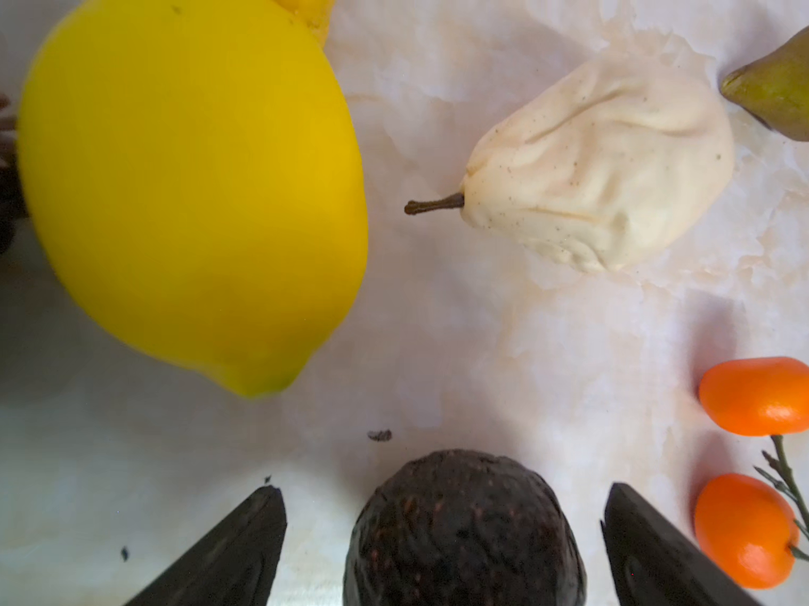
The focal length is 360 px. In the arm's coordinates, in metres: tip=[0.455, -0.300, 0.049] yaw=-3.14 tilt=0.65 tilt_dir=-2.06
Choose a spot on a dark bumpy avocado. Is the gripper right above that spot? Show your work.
Dark bumpy avocado: at (464, 562)
Where the gripper would land: (437, 510)
Error right in the picture ≈ -0.001 m
Error up in the picture ≈ -0.003 m
Picture right, in the arm's axes = (cos(yaw), sin(yaw)) = (cos(-3.14), sin(-3.14)) = (-1.000, -0.002)
Picture up, in the arm's axes = (-sin(yaw), cos(yaw)) = (0.002, -1.000)
Move = error right × picture right + error up × picture up = -0.001 × (-1.000, -0.002) + (-0.003) × (0.002, -1.000) = (0.001, 0.003) m
New position = tip + move = (0.455, -0.300) + (0.001, 0.003) = (0.456, -0.297) m
Distance to move = √(0.001² + 0.003²) = 0.003 m
Lined up (within 0.02 m)? 0.003 < 0.02, so yes
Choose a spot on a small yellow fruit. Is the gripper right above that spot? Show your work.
Small yellow fruit: at (191, 165)
Where the gripper would land: (437, 510)
Error right in the picture ≈ -0.053 m
Error up in the picture ≈ 0.068 m
Picture right, in the arm's axes = (cos(yaw), sin(yaw)) = (cos(-3.14), sin(-3.14)) = (-1.000, -0.002)
Picture up, in the arm's axes = (-sin(yaw), cos(yaw)) = (0.002, -1.000)
Move = error right × picture right + error up × picture up = -0.053 × (-1.000, -0.002) + 0.068 × (0.002, -1.000) = (0.053, -0.068) m
New position = tip + move = (0.455, -0.300) + (0.053, -0.068) = (0.508, -0.368) m
Distance to move = √(0.053² + (-0.068)²) = 0.086 m
Lined up (within 0.02 m)? 0.086 ≥ 0.02, so no
